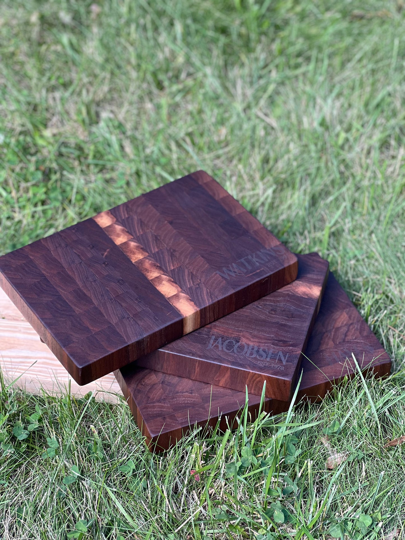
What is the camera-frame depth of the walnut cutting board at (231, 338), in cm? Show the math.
Edges: (142, 366), (317, 254)
Real size across the view ≈ 30.8 cm
Apparent size = √((317 − 142)² + (366 − 254)²) = 208 px
Focal length ≈ 1270 px
Distance from the camera = focal length × real size / apparent size = 1270 × 30.8 / 208 = 188.1 cm
